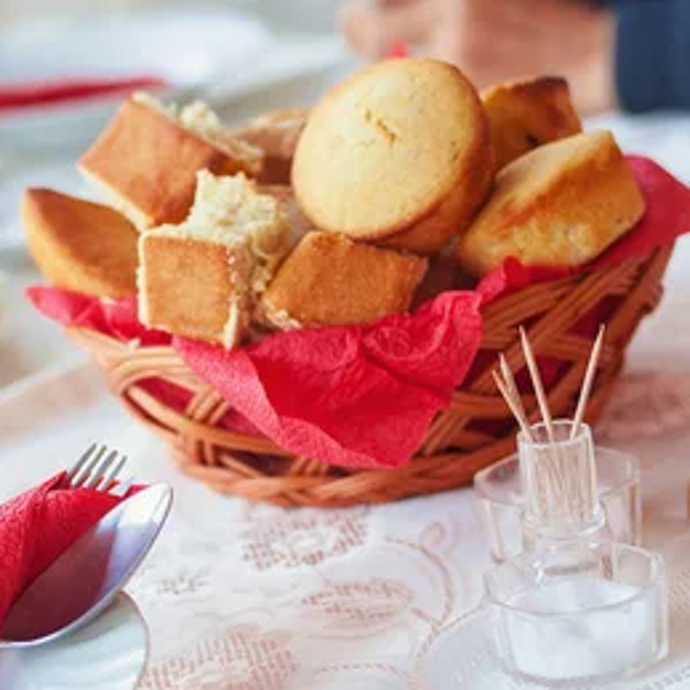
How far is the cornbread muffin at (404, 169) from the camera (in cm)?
87.1
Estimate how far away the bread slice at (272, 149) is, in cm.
101.4
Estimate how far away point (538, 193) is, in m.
0.861
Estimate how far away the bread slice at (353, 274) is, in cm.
85.7
